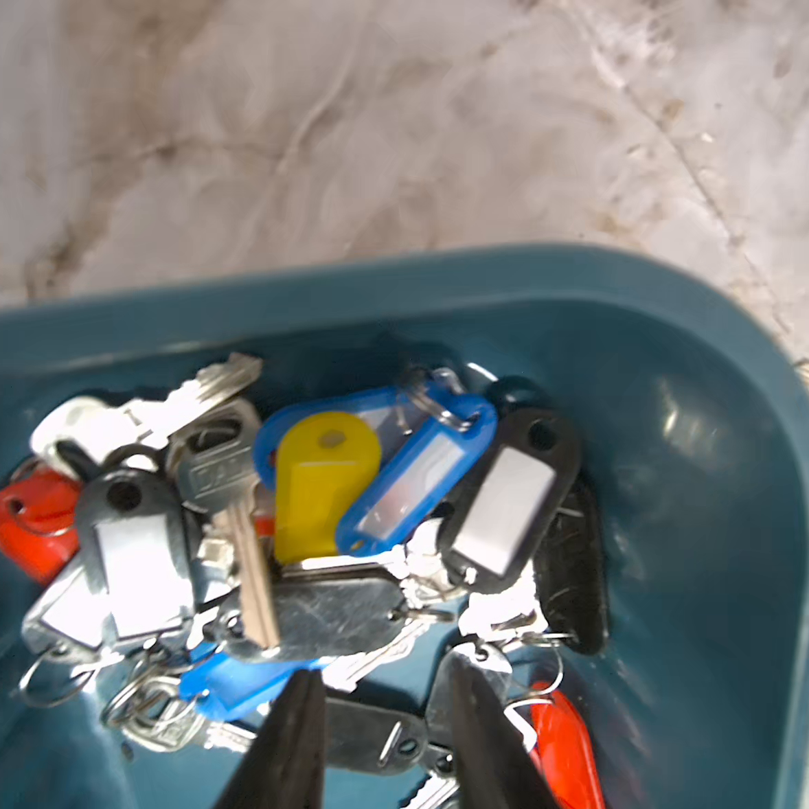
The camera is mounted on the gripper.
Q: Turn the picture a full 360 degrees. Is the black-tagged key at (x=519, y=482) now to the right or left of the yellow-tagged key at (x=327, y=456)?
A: right
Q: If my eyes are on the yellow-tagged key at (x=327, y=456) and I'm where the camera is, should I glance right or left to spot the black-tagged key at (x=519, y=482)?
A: right
